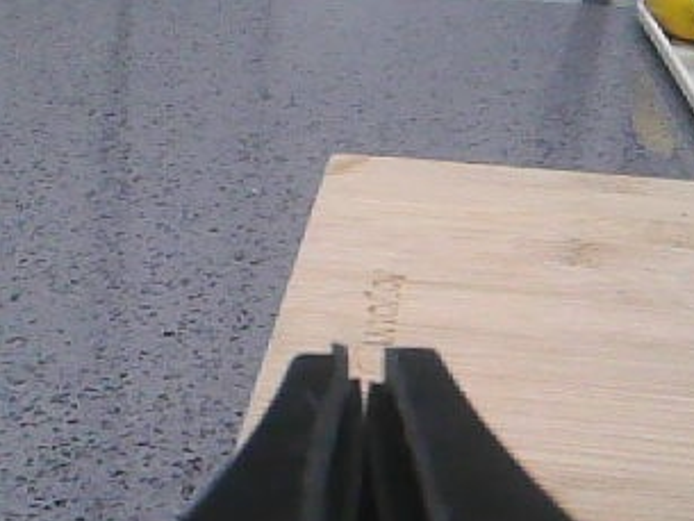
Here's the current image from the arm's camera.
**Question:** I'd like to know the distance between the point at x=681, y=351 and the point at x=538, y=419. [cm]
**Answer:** 5.2 cm

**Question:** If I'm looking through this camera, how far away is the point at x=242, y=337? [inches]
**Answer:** 12.0 in

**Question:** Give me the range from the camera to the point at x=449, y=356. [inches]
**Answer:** 10.7 in

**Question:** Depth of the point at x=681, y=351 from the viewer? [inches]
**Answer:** 11.0 in

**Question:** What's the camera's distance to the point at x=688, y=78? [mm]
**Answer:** 487 mm

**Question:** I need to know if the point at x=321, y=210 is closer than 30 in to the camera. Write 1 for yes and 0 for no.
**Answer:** 1

